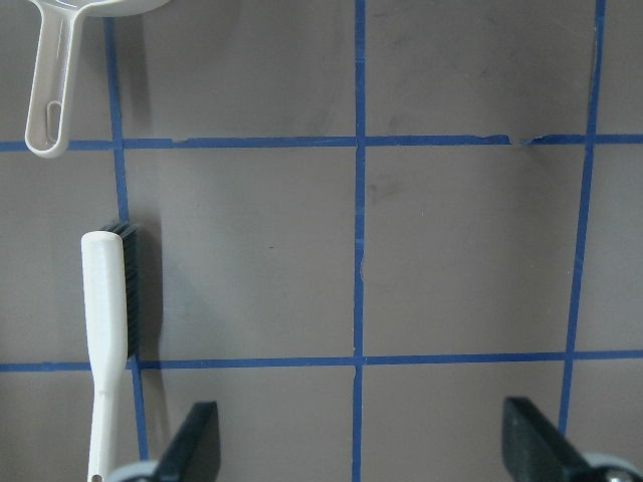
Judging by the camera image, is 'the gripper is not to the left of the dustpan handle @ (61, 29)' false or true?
True
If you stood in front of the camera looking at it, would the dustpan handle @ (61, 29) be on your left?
No
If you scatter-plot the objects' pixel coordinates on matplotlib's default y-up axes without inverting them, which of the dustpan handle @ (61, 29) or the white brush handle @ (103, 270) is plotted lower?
The dustpan handle
